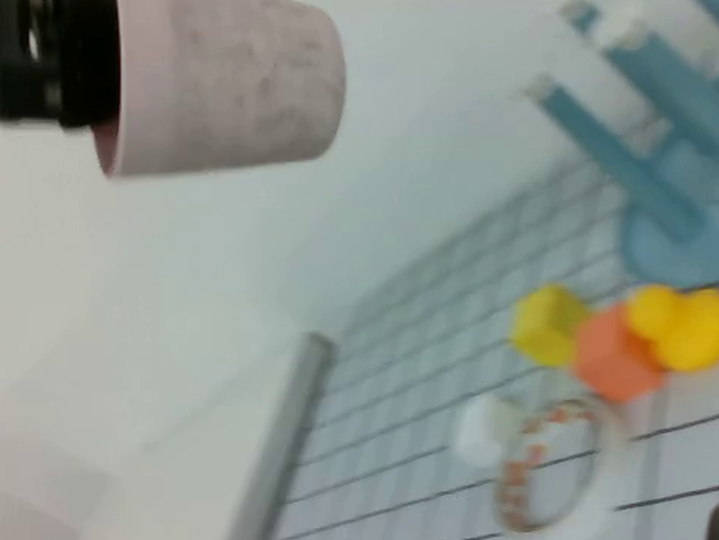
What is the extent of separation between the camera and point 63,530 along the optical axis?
1316mm

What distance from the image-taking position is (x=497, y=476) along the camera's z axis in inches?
18.14

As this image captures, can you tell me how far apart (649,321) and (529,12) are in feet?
0.81

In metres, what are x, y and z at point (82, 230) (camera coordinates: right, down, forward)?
(-0.242, -0.034, 0.822)

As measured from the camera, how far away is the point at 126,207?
2.579 feet

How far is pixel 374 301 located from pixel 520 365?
257 mm

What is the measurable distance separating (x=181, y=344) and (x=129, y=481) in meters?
0.23

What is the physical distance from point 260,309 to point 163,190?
14.5cm

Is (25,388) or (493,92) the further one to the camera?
(25,388)

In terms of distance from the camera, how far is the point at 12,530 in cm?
128.1

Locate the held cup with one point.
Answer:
(210, 85)

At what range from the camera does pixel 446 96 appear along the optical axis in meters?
0.63

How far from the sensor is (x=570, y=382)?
0.48 m

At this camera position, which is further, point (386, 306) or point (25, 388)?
point (25, 388)

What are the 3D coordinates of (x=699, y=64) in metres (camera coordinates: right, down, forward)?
(0.203, -0.122, 0.550)

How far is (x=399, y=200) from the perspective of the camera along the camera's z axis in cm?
70.3

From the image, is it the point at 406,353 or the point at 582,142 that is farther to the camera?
the point at 406,353

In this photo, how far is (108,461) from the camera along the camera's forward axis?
1.12m
